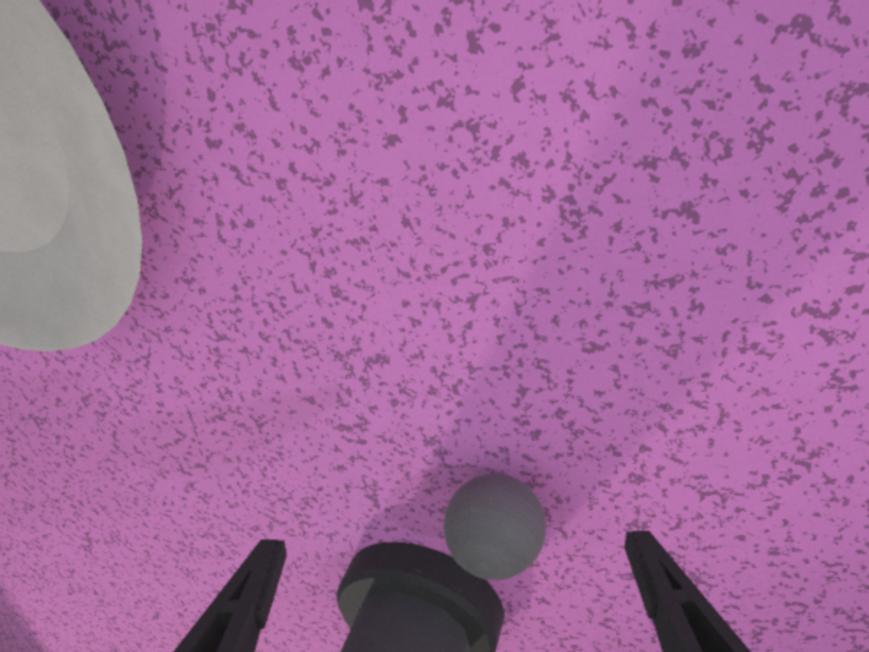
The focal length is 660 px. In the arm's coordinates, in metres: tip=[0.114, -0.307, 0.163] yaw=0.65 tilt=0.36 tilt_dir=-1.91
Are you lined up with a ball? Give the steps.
Ball: at (495, 526)
Where the gripper would land: (548, 281)
Offset right in the image ≈ -0.008 m
Offset up in the image ≈ -0.092 m
Image right, in the arm's axes = (cos(yaw), sin(yaw)) = (cos(0.65), sin(0.65)) = (0.796, 0.605)
Image up, in the arm's axes = (-sin(yaw), cos(yaw)) = (-0.605, 0.796)
Move = offset right * image right + offset up * image up = -0.008 * (0.796, 0.605) + (-0.092) * (-0.605, 0.796) = (0.049, -0.078) m
Target = tip + move = (0.114, -0.307) + (0.049, -0.078) = (0.163, -0.385) m
Length of the move = sqrt(0.049^2 + (-0.078)^2) = 0.092 m
Lined up (within 0.02 m)? 0.092 >= 0.02, so no
